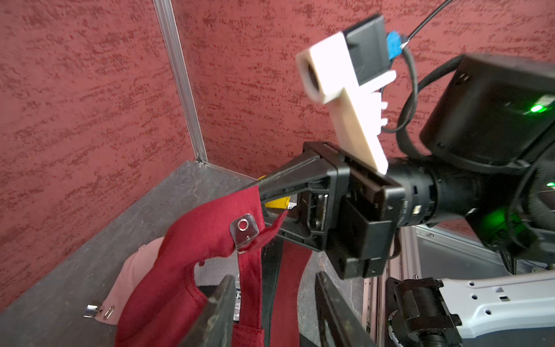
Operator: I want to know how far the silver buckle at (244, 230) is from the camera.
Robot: 12.3 cm
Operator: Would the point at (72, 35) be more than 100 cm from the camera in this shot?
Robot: no
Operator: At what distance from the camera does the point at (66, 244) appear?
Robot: 48.9 cm
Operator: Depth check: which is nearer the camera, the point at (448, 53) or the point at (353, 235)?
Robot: the point at (353, 235)
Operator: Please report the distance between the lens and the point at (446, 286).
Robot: 29.9 cm
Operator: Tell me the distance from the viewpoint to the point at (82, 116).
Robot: 45.2 cm
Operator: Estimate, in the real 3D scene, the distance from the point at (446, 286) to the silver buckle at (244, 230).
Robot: 35.8 cm
